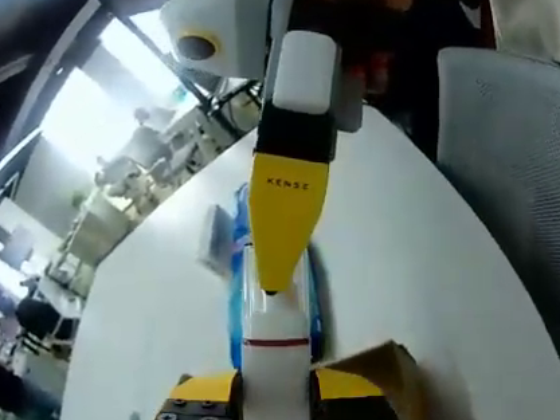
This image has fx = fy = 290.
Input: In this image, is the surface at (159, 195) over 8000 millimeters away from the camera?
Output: No.
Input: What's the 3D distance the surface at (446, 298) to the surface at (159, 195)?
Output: 3995 millimeters.
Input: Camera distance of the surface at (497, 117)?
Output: 214 millimeters.
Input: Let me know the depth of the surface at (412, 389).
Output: 154 millimeters.
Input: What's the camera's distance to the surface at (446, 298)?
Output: 227 millimeters.
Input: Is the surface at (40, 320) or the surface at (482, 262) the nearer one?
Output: The surface at (482, 262).
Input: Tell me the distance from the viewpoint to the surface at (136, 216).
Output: 3925 millimeters.
